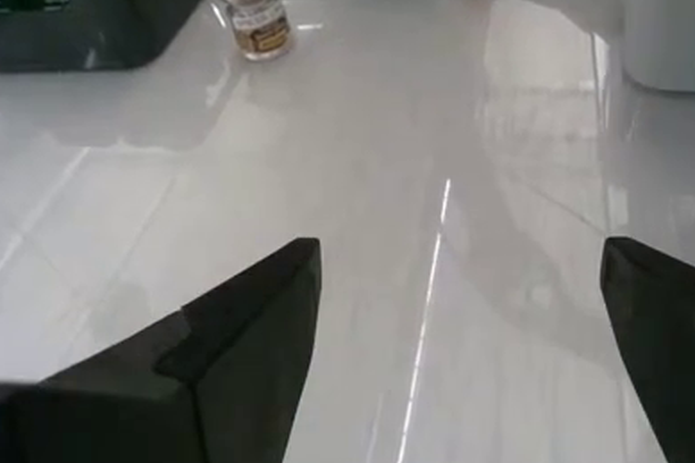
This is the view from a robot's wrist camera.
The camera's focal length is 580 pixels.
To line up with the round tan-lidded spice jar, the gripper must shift left.
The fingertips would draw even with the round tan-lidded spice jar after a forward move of 12.6 inches.
